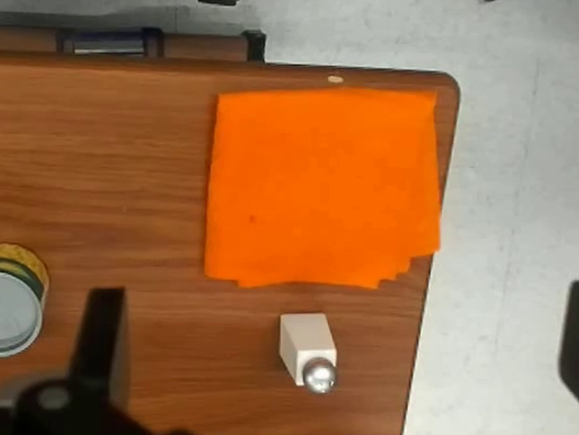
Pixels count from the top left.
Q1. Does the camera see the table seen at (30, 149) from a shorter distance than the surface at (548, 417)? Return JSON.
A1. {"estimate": true}

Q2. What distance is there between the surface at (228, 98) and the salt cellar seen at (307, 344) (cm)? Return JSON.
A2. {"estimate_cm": 19.4}

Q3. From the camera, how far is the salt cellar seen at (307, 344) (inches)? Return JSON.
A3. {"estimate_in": 24.1}

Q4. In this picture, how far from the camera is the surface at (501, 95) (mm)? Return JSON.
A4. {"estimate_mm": 1417}

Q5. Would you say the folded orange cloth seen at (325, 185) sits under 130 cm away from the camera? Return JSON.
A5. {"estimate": true}

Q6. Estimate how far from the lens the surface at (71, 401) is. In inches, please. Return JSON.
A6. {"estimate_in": 4.3}

